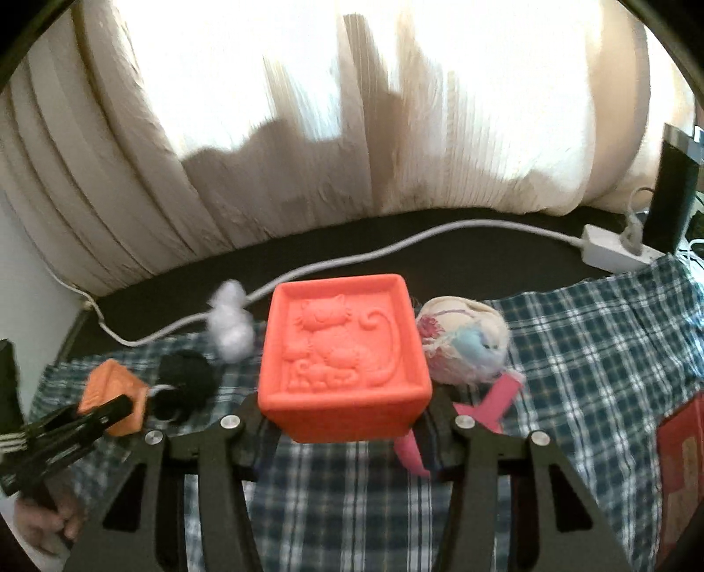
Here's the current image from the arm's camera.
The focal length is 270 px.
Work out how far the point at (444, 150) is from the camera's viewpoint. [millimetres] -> 212
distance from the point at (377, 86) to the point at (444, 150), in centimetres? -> 9.9
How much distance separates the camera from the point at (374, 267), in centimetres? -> 27.2
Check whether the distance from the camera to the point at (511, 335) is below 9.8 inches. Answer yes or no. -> yes
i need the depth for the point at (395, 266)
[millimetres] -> 265
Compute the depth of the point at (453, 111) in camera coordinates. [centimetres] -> 17.7
